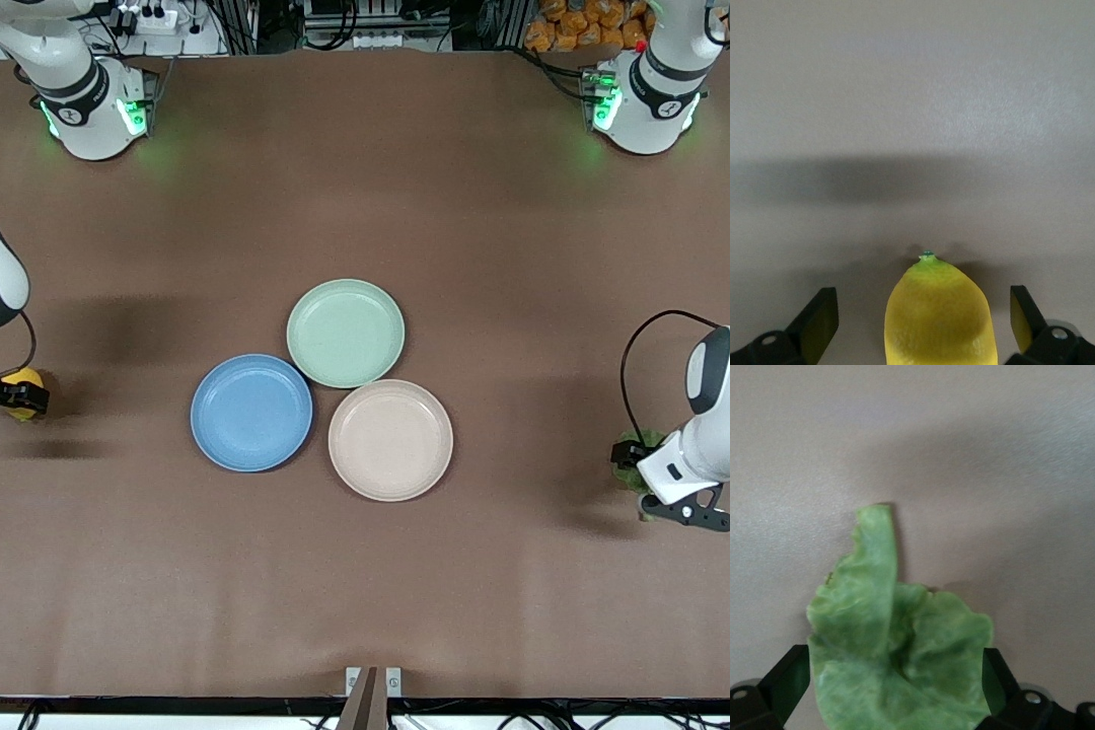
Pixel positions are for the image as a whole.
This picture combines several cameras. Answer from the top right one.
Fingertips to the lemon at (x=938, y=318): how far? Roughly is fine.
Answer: approx 0.03 m
